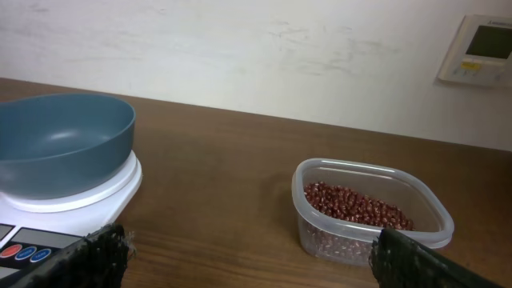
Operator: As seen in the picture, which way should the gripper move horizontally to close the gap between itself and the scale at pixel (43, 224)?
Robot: left
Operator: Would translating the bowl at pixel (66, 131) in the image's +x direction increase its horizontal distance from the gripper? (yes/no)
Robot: No
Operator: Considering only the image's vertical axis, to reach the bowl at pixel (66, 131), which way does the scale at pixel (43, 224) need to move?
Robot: up
